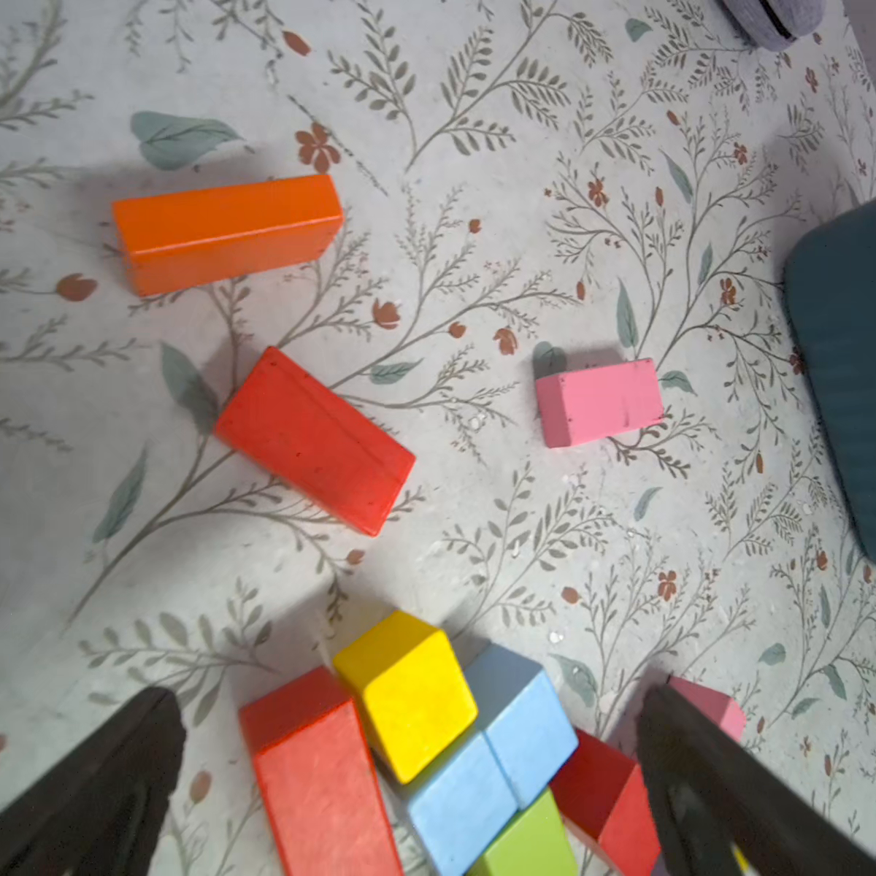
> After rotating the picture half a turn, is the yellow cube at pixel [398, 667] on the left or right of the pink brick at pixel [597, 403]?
Right.
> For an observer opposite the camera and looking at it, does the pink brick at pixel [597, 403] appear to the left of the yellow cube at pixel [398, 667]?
Yes.
